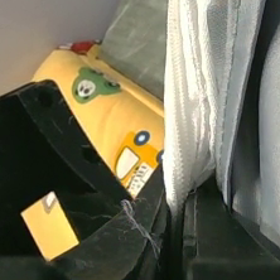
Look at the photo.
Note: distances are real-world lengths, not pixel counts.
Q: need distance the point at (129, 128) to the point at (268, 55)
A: I get 41.1 centimeters.
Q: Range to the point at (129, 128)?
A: 53.2 centimeters, roughly.
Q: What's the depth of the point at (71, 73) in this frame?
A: Its depth is about 64.4 centimeters.
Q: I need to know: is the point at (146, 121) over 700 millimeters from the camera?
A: no
